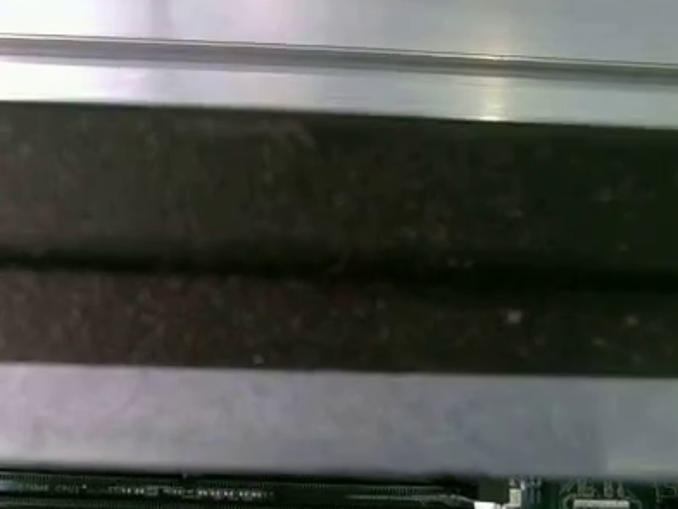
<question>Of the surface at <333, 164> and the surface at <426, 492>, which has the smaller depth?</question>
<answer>the surface at <333, 164></answer>
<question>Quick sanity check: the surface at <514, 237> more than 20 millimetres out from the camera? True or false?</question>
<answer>true</answer>
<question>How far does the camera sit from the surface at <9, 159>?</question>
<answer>about 33 millimetres</answer>
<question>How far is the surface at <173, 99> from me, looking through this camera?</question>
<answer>about 219 millimetres</answer>
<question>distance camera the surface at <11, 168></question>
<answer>about 33 millimetres</answer>
